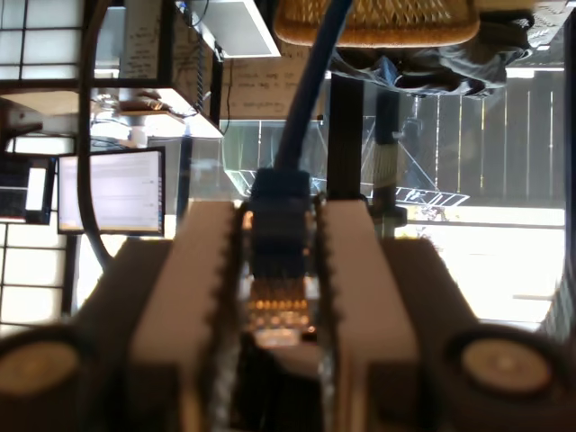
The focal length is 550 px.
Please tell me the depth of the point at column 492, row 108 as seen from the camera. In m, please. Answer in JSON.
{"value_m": 2.695}
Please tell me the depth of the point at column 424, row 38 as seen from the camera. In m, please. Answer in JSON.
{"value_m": 1.261}
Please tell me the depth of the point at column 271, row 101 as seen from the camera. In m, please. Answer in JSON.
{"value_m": 2.377}
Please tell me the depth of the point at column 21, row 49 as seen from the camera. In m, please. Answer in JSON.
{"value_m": 2.379}
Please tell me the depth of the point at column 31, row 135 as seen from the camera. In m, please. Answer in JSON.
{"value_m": 2.247}
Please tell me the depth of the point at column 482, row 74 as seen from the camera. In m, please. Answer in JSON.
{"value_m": 1.821}
